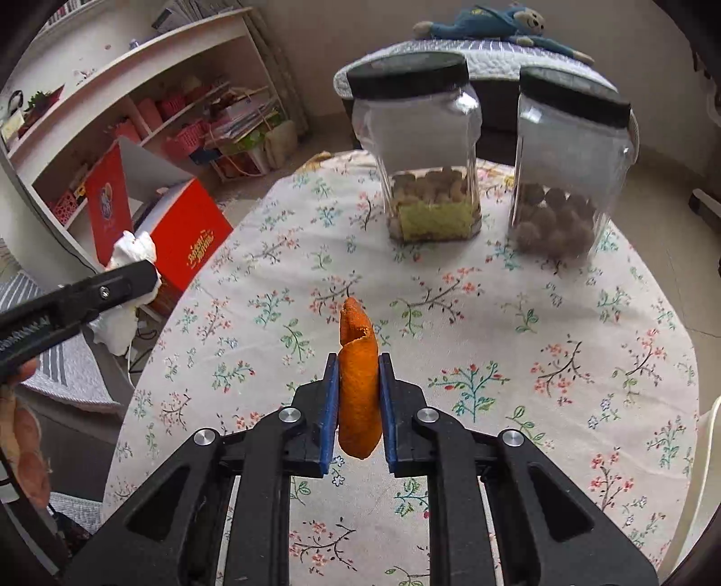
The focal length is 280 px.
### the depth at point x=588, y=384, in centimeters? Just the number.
14.6

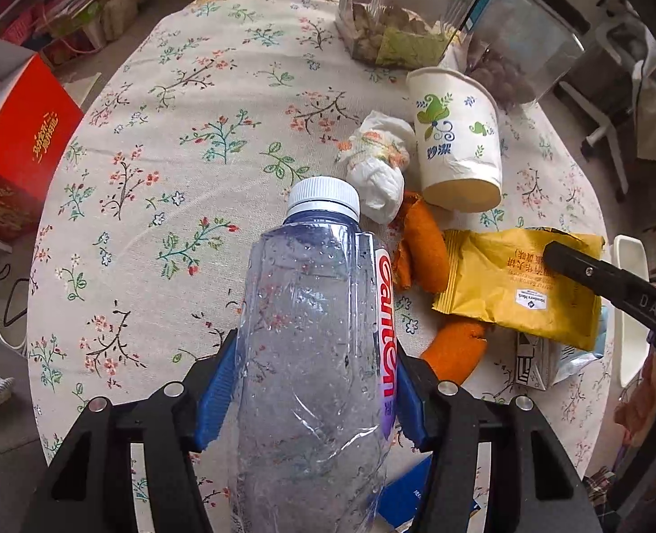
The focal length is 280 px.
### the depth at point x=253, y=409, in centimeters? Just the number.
7.2

